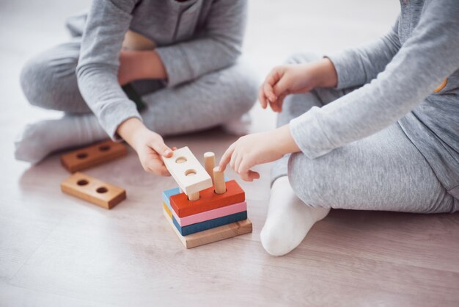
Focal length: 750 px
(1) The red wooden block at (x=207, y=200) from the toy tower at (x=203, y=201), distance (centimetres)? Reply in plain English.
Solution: Taking depth into account, the red wooden block at (x=207, y=200) and the toy tower at (x=203, y=201) are 0.7 centimetres apart.
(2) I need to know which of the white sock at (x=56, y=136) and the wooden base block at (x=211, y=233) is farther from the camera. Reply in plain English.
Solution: Out of the white sock at (x=56, y=136) and the wooden base block at (x=211, y=233), the one further from the camera is the white sock.
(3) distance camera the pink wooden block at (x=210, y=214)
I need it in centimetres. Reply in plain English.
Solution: In camera coordinates, the pink wooden block at (x=210, y=214) has a depth of 109.9 centimetres.
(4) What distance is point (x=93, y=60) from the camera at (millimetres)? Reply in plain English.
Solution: Along the camera's viewing axis, point (x=93, y=60) is 1223 millimetres out.
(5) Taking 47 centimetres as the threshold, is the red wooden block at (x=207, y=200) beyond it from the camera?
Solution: Yes.
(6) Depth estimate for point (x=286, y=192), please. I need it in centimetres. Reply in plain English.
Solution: Point (x=286, y=192) appears at a camera distance of 114.9 centimetres.
